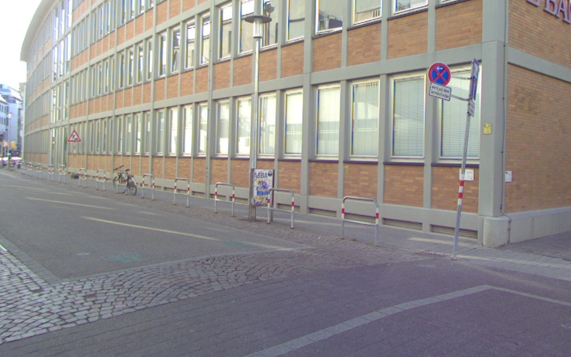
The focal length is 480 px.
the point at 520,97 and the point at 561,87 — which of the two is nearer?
the point at 520,97

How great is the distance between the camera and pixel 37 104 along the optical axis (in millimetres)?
46275

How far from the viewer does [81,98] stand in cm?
3075

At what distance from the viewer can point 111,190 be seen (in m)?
19.8

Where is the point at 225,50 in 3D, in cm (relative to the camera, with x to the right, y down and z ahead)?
(-209, -430, 1654)

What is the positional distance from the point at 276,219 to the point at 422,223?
3.51 meters

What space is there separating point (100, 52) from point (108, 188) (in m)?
10.2

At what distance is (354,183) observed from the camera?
11.9m

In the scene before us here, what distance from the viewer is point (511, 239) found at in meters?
9.18

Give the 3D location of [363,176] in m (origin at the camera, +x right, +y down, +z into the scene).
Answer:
(1.88, -0.06, 11.64)

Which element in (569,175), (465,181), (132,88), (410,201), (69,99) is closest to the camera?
(465,181)

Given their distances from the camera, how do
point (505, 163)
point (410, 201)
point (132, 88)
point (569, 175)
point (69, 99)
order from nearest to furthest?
point (505, 163), point (410, 201), point (569, 175), point (132, 88), point (69, 99)

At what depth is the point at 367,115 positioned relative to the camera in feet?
38.5

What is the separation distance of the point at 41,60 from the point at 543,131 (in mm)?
43772

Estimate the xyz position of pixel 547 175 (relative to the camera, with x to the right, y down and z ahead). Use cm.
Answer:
(576, -7, 1074)

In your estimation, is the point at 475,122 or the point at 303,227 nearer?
the point at 475,122

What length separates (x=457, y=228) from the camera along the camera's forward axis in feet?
32.4

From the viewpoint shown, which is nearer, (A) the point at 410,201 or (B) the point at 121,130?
(A) the point at 410,201

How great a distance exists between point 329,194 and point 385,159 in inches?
79.8

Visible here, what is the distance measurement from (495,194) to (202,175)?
10.8 meters

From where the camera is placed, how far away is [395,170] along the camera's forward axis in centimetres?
1094

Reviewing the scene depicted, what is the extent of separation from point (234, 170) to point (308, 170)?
3673mm

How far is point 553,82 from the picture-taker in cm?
1084
